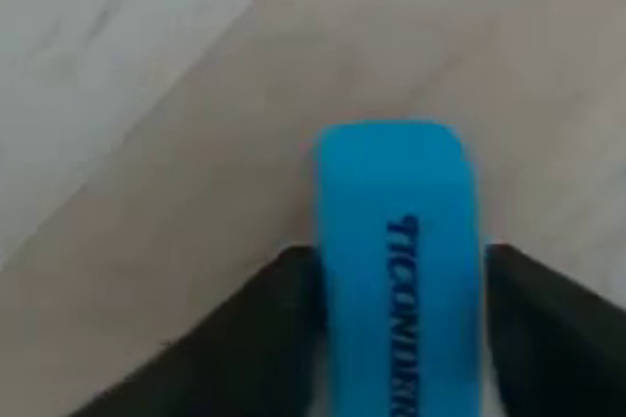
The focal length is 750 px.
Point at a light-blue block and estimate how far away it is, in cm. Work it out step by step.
Location: (392, 339)
Edge pixels: (330, 338), (481, 331)
Span in pixels = √((481 - 330)² + (338 - 331)²) = 151 px
Actual span ≈ 1.8 cm
Depth = focal length · actual span / span in pixels = 750 · 1.8 / 151 = 8.9 cm
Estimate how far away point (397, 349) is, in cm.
9.0
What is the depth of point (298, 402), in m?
0.09
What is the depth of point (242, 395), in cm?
6.5
